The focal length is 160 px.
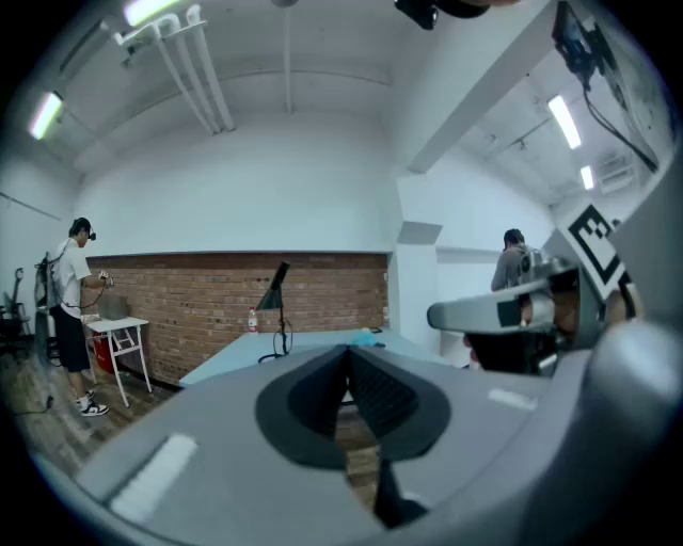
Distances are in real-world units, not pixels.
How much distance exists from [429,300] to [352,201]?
1.084m

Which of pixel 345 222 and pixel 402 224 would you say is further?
pixel 345 222

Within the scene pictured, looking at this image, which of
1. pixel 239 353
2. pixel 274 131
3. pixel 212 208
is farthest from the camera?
pixel 274 131

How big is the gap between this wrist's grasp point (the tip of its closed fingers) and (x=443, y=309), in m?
0.076

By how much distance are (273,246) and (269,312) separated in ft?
1.769

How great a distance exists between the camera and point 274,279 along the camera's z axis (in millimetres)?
711

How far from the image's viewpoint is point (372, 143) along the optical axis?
1.444 m

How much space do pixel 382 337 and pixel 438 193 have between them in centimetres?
154.7

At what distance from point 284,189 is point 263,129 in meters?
0.821

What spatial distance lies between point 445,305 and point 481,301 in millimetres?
28

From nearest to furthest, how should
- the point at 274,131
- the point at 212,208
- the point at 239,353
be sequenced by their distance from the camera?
the point at 239,353
the point at 212,208
the point at 274,131

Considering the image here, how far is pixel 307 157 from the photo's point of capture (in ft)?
4.211

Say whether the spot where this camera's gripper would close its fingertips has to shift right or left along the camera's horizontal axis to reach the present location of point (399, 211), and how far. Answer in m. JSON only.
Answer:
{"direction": "right", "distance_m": 0.447}

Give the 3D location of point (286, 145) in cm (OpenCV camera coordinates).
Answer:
(-52.2, -118.5, 125.6)

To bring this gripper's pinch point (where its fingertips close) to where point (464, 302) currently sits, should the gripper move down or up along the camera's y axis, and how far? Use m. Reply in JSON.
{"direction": "up", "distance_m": 0.030}

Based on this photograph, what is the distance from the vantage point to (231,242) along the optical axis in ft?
3.597

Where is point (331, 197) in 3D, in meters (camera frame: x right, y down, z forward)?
(-0.088, -0.613, 1.285)

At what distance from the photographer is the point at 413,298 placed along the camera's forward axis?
125.7cm

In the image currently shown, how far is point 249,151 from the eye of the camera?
3.873 feet

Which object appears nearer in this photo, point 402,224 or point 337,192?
point 402,224

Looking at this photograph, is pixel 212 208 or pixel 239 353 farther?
pixel 212 208

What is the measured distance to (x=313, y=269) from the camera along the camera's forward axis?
1.330 metres

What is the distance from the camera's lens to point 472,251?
159.9cm

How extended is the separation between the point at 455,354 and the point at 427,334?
0.602 m

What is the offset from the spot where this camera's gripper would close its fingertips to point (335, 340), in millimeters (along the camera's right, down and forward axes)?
(-51, 439, 961)

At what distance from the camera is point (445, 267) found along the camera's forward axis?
1547mm

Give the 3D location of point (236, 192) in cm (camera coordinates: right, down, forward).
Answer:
(-88.3, -65.5, 113.3)
